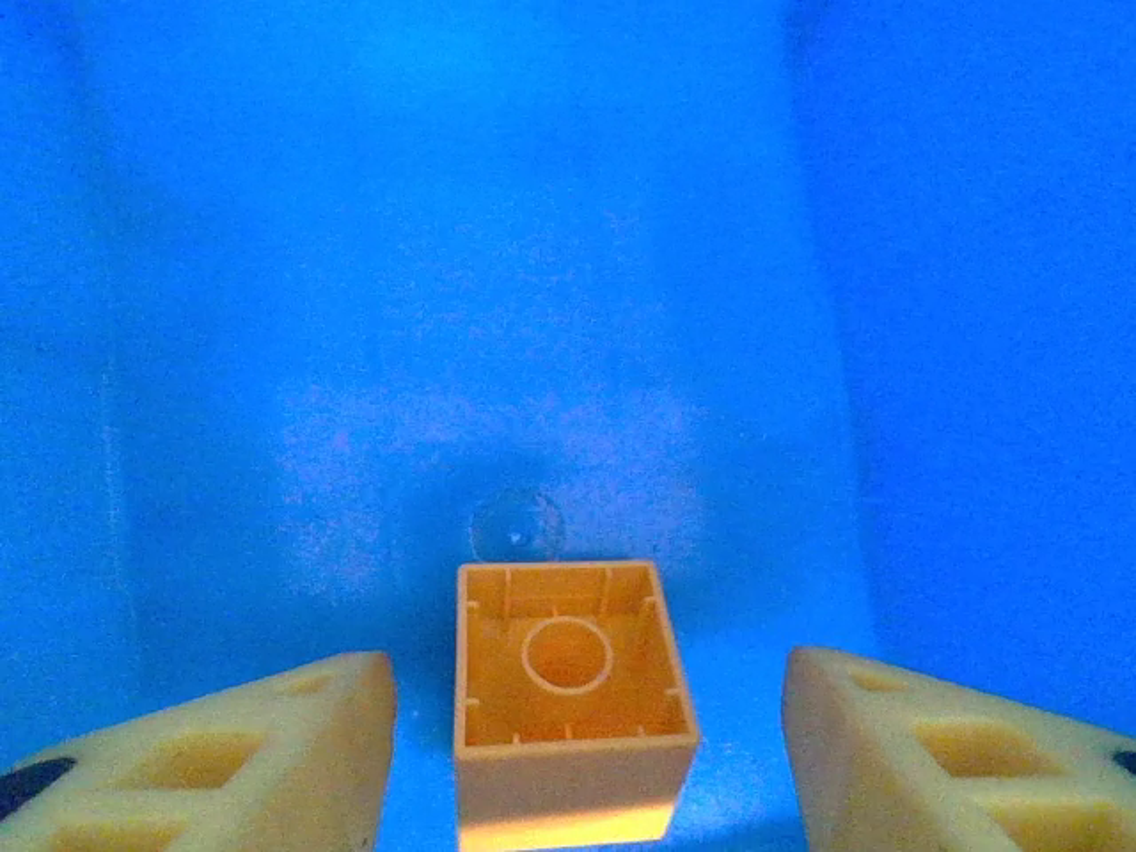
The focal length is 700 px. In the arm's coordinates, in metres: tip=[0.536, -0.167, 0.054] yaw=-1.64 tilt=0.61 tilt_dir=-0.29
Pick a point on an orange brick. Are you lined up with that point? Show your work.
Orange brick: at (572, 694)
Going straight down, the gripper lands at: (578, 678)
Error right in the image ≈ -0.001 m
Error up in the image ≈ -0.002 m
Image right, in the arm's axes = (cos(yaw), sin(yaw)) = (cos(-1.64), sin(-1.64)) = (-0.069, -0.998)
Image up, in the arm's axes = (-sin(yaw), cos(yaw)) = (0.998, -0.069)
Move = error right × image right + error up × image up = -0.001 × (-0.069, -0.998) + (-0.002) × (0.998, -0.069) = (-0.002, 0.001) m
Goal = tip + move = (0.536, -0.167) + (-0.002, 0.001) = (0.534, -0.166) m
Distance to move = √((-0.002)² + 0.001²) = 0.002 m
Lined up (within 0.02 m)? 0.002 < 0.02, so yes
